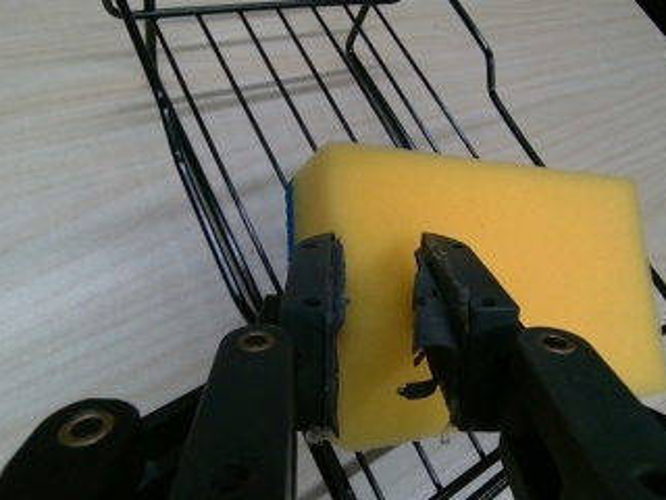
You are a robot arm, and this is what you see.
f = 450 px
Prompt: what is distance of the sponge at (502, 240) to the camera
Answer in a sentence.
Response: I'd say 5.2 inches.

Prompt: what is distance of pixel (660, 157) to the camera
Answer in a sentence.
Response: I'd say 11.9 inches.

Prompt: what is distance of pixel (132, 351) to the camera
Answer in a sentence.
Response: I'd say 6.0 inches.

Prompt: what is distance of pixel (40, 340) to the camera
Answer in a sentence.
Response: I'd say 5.7 inches.

Prompt: what is distance of pixel (479, 84) to the camera
Answer in a sentence.
Response: I'd say 10.7 inches.

Prompt: what is distance of pixel (542, 303) to the camera
Answer in a sentence.
Response: I'd say 5.1 inches.

Prompt: From where this photo was taken, how far away is pixel (167, 167)? Tell me briefly.
Response: Roughly 7.2 inches.

